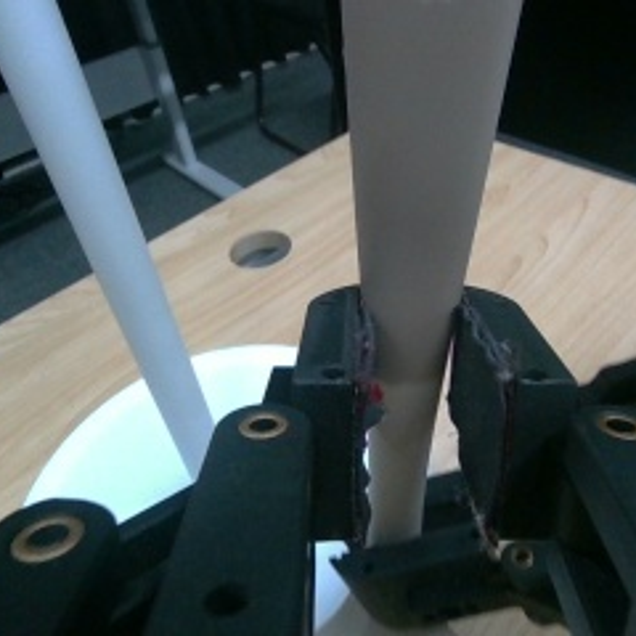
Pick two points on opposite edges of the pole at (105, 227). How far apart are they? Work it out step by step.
Real size ≈ 1.8 cm
Edge pixels: (78, 240), (136, 213)
Size in the image = √((136 − 78)² + (240 − 213)²) = 64 px
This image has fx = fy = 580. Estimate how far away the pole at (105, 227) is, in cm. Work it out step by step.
Distance = focal length × real size ÷ size in the image = 580 × 1.8 ÷ 64 = 16.3 cm
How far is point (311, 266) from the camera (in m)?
0.436
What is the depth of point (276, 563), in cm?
5.1
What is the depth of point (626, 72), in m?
1.312
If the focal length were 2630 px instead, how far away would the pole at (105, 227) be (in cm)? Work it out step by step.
Distance = focal length × real size ÷ size in the image = 2630 × 1.8 ÷ 64 = 74.0 cm
